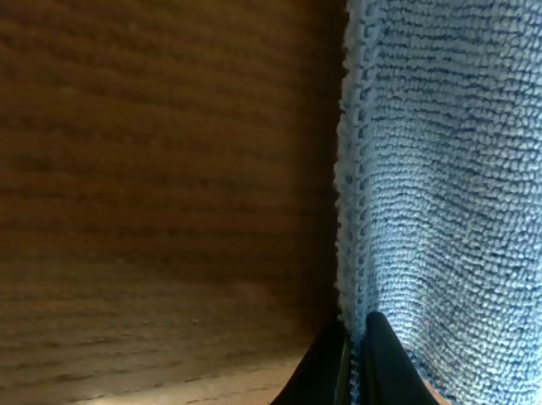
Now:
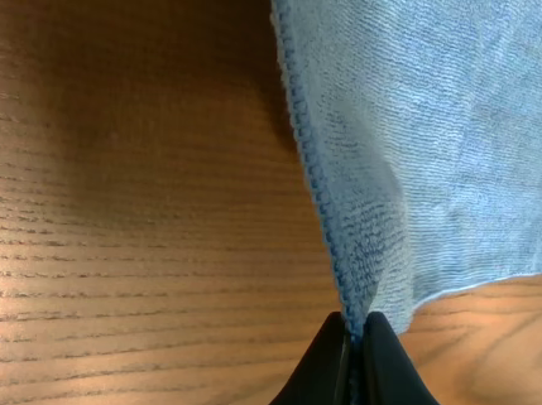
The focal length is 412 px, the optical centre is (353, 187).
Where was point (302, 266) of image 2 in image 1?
hidden
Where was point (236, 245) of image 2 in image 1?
hidden
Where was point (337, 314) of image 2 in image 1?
on the gripper
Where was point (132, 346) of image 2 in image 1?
out of view
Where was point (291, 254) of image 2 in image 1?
hidden
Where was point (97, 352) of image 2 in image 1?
out of view
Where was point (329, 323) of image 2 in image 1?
on the gripper
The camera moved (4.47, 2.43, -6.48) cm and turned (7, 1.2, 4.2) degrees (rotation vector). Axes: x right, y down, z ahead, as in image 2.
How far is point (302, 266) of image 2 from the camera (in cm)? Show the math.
Same point in image 1: hidden, so can't triangulate
Depth ≈ 18.1 cm
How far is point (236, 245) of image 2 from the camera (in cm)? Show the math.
Same point in image 1: hidden, so can't triangulate
Depth ≈ 16.1 cm
